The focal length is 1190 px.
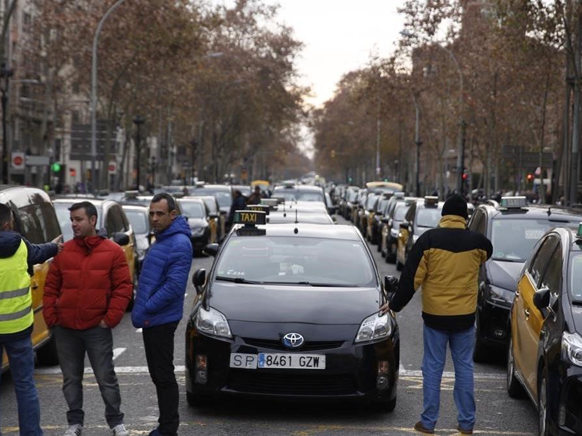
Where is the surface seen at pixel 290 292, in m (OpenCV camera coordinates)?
(-0.01, 0.58, 9.31)

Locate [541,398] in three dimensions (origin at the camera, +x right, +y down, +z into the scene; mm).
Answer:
(1663, 1202, 7869)

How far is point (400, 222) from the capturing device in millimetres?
27390

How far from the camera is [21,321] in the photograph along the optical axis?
24.3ft

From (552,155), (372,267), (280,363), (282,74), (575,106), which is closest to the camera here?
(280,363)

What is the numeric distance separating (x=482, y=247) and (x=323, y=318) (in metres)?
1.31

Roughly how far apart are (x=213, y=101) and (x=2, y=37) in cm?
4794

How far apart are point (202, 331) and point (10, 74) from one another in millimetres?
26637

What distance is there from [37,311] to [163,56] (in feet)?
126

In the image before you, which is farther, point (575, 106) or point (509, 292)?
point (575, 106)

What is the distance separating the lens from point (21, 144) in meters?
76.4

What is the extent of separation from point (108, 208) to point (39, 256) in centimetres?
929

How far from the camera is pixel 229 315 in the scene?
8.84 meters

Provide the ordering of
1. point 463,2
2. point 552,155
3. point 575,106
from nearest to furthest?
point 575,106, point 552,155, point 463,2

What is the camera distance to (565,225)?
10.0m

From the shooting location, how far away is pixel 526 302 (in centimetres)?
913

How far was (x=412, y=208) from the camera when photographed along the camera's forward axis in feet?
82.6

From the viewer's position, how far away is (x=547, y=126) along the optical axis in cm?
6161

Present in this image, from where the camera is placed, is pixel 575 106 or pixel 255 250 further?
pixel 575 106

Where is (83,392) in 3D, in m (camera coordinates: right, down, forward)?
(-1.75, 1.47, 10.05)

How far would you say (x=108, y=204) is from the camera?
17209 millimetres

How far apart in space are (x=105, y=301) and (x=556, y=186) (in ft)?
112
